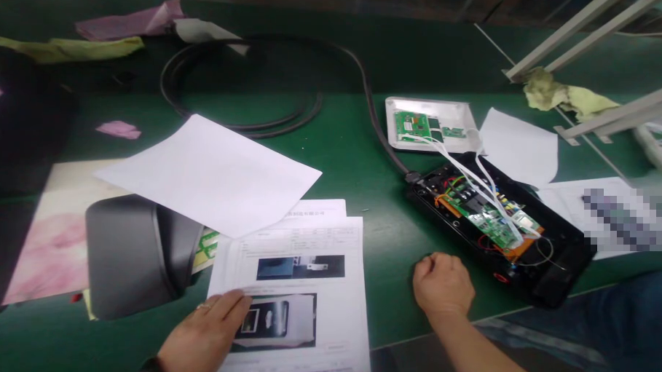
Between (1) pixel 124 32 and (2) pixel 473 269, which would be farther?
(1) pixel 124 32

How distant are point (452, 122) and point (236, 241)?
0.609 meters

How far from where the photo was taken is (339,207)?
0.449 metres

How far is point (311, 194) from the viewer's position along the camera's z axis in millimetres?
450

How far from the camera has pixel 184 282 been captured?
0.365 meters

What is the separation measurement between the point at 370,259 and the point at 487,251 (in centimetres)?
21.8

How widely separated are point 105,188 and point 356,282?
468mm

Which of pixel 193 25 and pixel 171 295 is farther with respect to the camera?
pixel 193 25

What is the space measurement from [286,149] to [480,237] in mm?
435

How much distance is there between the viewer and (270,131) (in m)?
0.492

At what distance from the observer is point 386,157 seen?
513 mm

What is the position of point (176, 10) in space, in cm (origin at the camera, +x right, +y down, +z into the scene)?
(-40.9, -61.2, 53.4)

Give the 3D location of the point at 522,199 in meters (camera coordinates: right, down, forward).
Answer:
(0.407, 0.035, 0.488)

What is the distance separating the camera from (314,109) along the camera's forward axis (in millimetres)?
531

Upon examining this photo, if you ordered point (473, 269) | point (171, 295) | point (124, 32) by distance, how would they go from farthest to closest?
point (124, 32) > point (473, 269) > point (171, 295)

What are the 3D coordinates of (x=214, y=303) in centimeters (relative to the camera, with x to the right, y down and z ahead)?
(-14.3, 18.9, 32.0)

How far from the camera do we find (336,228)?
1.367ft

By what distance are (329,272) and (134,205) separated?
0.323 m

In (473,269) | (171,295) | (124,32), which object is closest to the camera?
(171,295)

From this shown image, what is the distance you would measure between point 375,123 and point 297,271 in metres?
0.404

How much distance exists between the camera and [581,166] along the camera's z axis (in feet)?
1.900

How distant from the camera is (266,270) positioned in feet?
1.284

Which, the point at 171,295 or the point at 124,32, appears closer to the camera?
the point at 171,295
